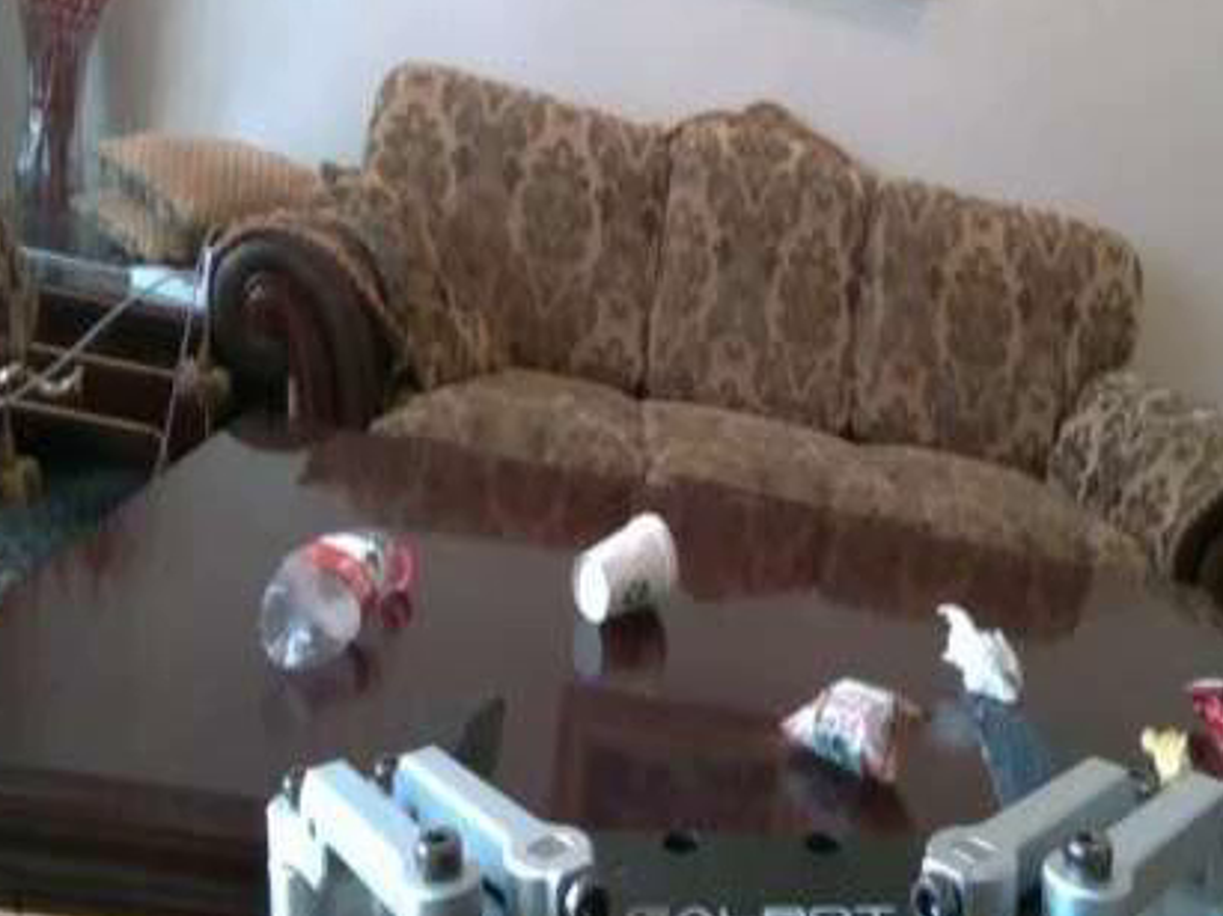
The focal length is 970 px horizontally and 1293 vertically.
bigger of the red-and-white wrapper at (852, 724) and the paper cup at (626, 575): The paper cup.
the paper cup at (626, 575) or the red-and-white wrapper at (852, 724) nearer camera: The red-and-white wrapper.
